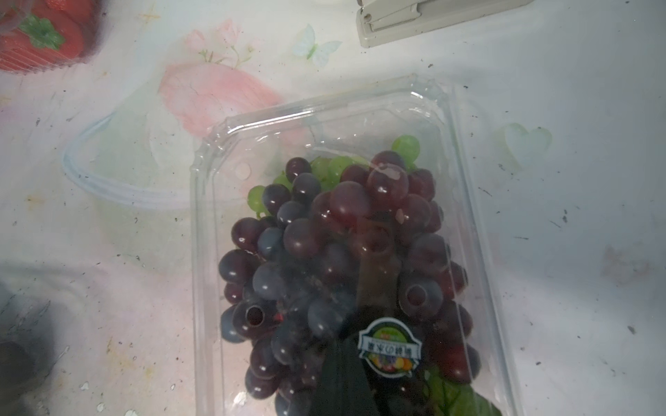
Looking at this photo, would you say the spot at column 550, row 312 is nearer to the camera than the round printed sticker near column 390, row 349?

No

